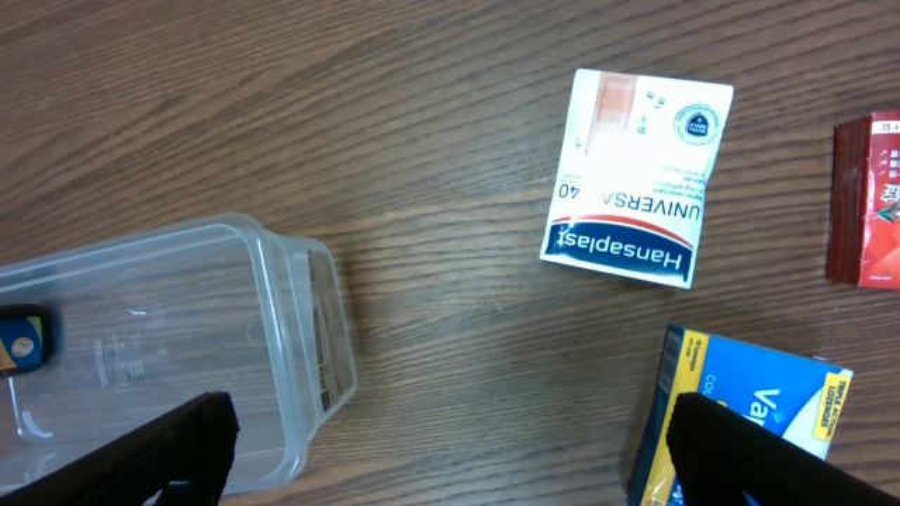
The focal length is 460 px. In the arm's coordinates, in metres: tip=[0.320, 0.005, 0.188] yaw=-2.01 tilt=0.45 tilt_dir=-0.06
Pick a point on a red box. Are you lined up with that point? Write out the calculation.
Red box: pixel (864, 248)
Going straight down, the gripper lands at: (502, 301)
Gap right in the image ≈ 0.181 m
Gap up in the image ≈ 0.035 m
Image right, in the arm's axes = (cos(yaw), sin(yaw)) = (cos(-2.01), sin(-2.01)) = (-0.425, -0.905)
Image up, in the arm's axes = (-sin(yaw), cos(yaw)) = (0.905, -0.425)
Move = gap right · image right + gap up · image up = 0.181 · (-0.425, -0.905) + 0.035 · (0.905, -0.425) = (-0.045, -0.179) m
New position = tip + move = (0.320, 0.005) + (-0.045, -0.179) = (0.275, -0.174) m
Length of the move = √((-0.045)² + (-0.179)²) = 0.185 m
Lined up (within 0.02 m)? 0.185 ≥ 0.02, so no
